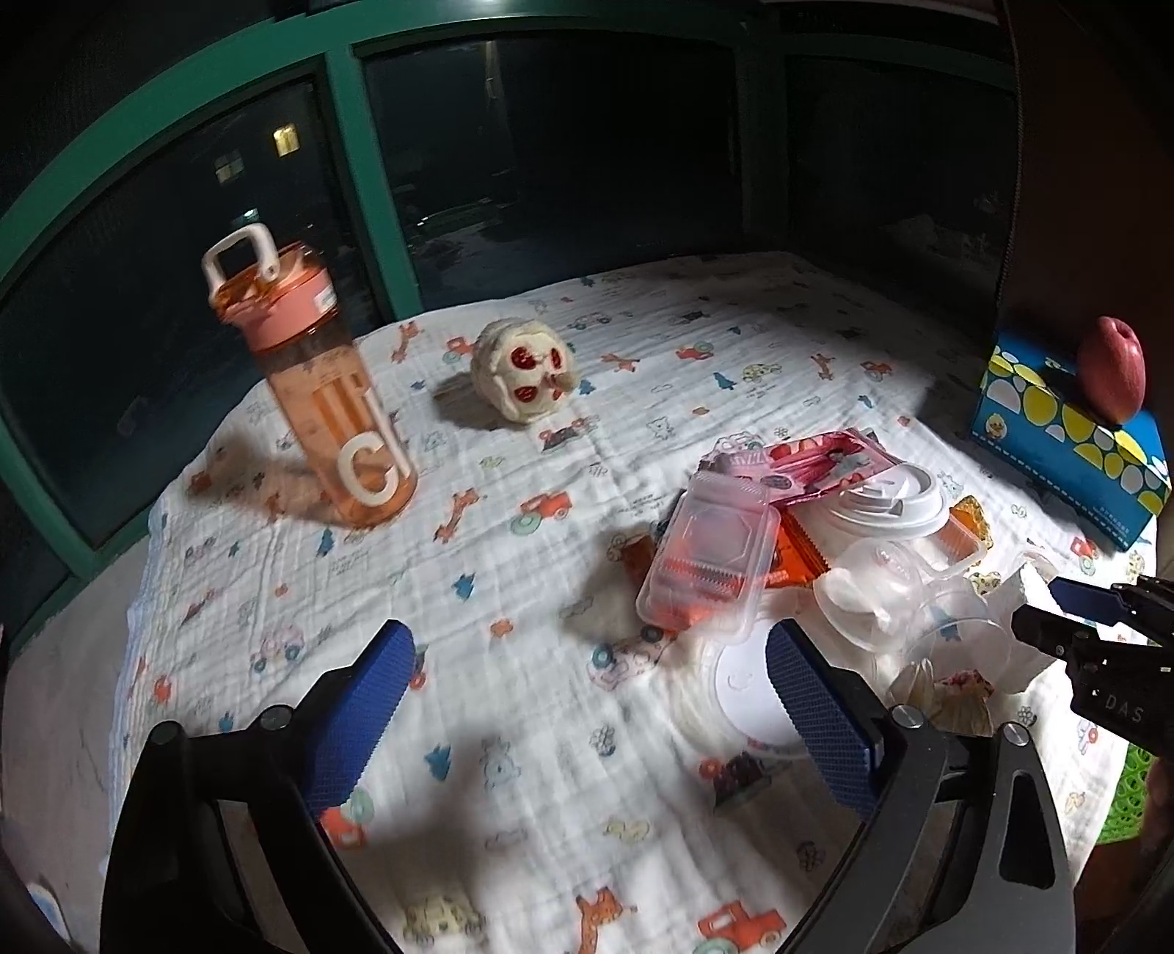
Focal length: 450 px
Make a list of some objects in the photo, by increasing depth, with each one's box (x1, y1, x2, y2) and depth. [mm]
1. orange water bottle: [203, 224, 418, 527]; 199 mm
2. clear plastic container: [636, 471, 779, 644]; 202 mm
3. white plastic lid: [712, 616, 806, 757]; 205 mm
4. white plastic lid: [825, 462, 949, 539]; 213 mm
5. clear plastic container: [901, 515, 988, 580]; 219 mm
6. orange snack wrapper: [766, 509, 829, 589]; 221 mm
7. orange snack wrapper: [949, 495, 993, 550]; 232 mm
8. pink snack wrapper: [703, 429, 901, 506]; 267 mm
9. white round plush toy: [471, 320, 579, 423]; 342 mm

